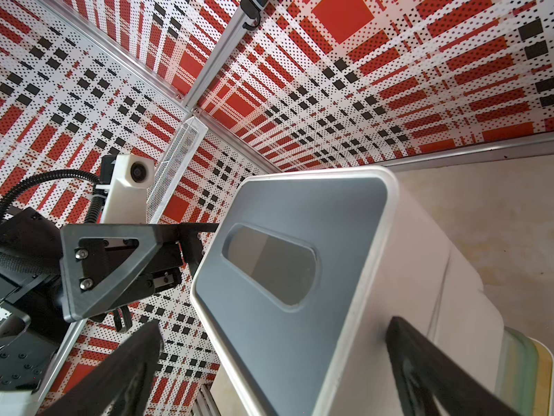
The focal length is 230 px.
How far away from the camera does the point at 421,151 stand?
1.885 ft

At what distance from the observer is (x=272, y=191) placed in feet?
0.609

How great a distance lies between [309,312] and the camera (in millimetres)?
110

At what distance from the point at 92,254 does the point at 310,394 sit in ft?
0.588

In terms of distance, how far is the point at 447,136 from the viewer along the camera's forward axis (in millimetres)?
511

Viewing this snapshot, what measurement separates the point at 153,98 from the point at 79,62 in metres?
0.183

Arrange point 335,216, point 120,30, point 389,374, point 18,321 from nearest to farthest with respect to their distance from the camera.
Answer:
point 389,374 < point 335,216 < point 18,321 < point 120,30

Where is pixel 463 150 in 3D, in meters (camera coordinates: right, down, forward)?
(0.375, -0.108, 0.485)

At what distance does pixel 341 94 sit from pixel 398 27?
0.159m

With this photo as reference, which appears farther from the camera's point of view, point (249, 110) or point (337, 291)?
point (249, 110)

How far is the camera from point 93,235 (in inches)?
6.78

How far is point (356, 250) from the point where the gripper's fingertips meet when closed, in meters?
0.051

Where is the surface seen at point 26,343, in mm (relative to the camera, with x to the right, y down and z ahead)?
(-256, 129, 229)

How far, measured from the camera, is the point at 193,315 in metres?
0.755

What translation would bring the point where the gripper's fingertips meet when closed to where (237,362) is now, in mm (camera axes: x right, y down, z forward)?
(-19, 31, 34)

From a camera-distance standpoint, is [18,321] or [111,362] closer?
[111,362]

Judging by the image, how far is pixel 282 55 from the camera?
0.459 m

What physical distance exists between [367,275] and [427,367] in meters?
0.032

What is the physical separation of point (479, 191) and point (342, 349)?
476 millimetres

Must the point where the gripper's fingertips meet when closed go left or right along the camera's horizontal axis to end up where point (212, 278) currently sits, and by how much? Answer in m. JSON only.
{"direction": "left", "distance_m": 0.051}

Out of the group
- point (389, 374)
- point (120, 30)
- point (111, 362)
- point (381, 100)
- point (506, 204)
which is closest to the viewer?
point (111, 362)

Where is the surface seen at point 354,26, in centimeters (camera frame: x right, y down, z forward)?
(12.2, -26.9, 37.2)

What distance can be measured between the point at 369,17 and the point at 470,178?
1.049 feet

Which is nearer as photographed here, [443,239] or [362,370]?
[362,370]

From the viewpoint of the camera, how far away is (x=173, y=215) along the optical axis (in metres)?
0.720

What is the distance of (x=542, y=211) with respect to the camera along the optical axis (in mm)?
353

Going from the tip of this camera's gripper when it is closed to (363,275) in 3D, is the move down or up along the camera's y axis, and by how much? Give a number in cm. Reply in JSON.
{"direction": "up", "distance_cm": 2.3}
